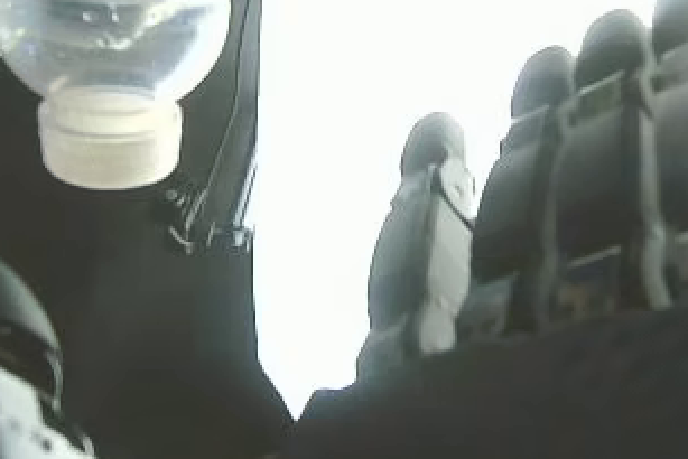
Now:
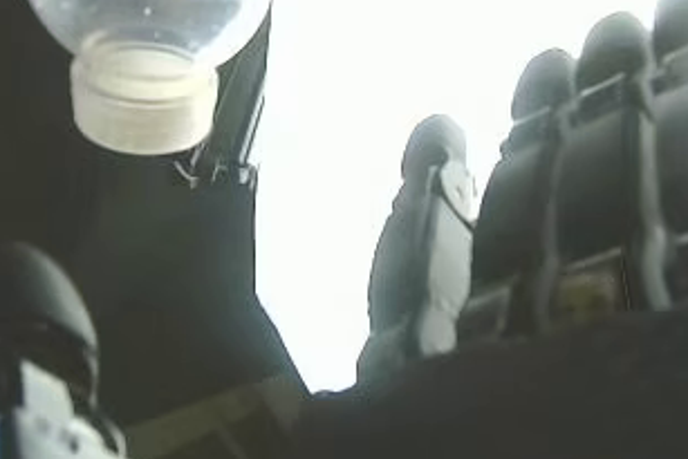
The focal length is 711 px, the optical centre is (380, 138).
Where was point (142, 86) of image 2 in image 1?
[105, 121]
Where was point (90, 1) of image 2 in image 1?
[53, 42]
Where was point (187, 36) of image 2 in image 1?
[144, 69]
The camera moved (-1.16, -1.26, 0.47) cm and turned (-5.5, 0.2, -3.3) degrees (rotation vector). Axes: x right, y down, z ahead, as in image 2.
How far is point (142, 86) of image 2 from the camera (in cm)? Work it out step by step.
Match in image 1: (105, 121)
Lens distortion: small
With the camera's turn undone = (105, 121) rotated by (5.5, -0.2, 3.3) degrees = (103, 36)
Disparity in y = 36 - 86 = -50 px
Pixels from centre = 36 - 138 = -102 px
Depth = (focal length * move down - pixels from centre * move ahead) / disparity = (711 * (-1.26) - (-102) * 0.47) / (-50) = (-895.86 - (-47.94)) / (-50) = -847.92 / (-50) = 17.0 cm
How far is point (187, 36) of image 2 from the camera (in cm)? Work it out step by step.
Match in image 1: (144, 69)
Lens distortion: small
With the camera's turn undone = (144, 69) rotated by (5.5, -0.2, 3.3) degrees = (144, -15)
Disparity in y = -15 - 36 = -51 px
Pixels from centre = -15 - 138 = -153 px
Depth = (focal length * move down - pixels from centre * move ahead) / disparity = (711 * (-1.26) - (-153) * 0.47) / (-51) = (-895.86 - (-71.91)) / (-51) = -823.95 / (-51) = 16.2 cm
